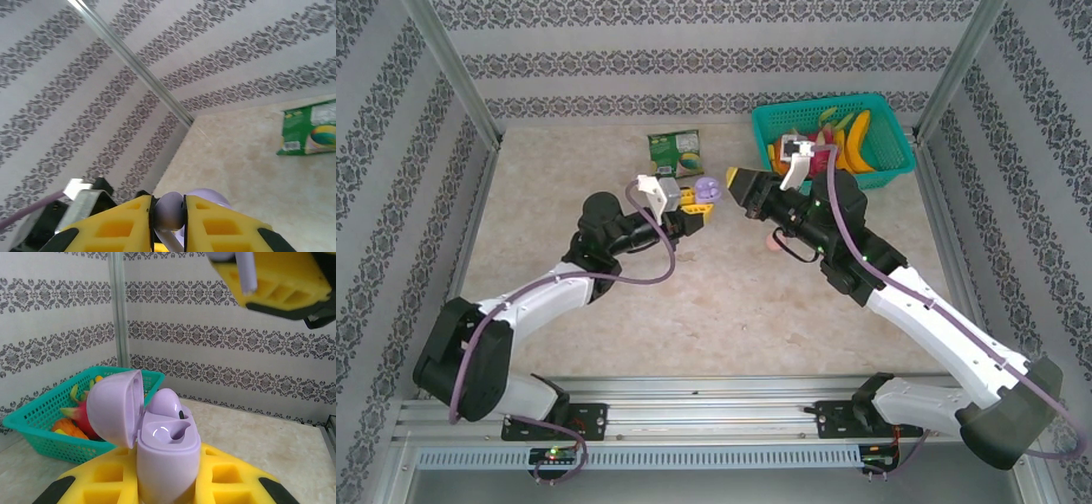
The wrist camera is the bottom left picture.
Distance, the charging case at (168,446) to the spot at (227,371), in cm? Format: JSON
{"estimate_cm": 67.8}
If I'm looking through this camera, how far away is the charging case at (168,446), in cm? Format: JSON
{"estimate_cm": 6.0}
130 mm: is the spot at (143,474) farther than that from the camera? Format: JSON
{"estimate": false}
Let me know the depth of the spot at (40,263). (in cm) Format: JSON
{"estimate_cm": 49.4}
